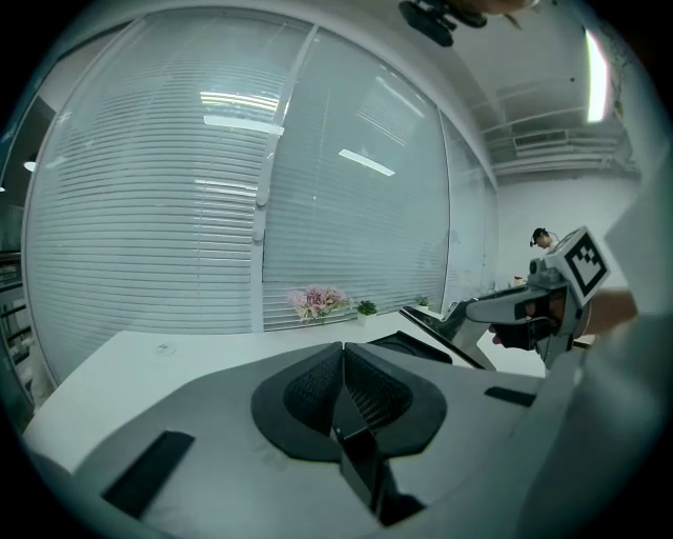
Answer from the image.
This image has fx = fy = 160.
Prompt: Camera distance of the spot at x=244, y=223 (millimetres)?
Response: 388 millimetres

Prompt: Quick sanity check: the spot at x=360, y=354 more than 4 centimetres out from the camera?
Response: yes

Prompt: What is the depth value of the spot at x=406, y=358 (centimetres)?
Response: 8.1 centimetres

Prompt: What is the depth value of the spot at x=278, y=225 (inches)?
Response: 17.4 inches

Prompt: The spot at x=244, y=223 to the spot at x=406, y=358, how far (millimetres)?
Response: 460 millimetres

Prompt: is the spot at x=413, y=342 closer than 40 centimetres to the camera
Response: yes

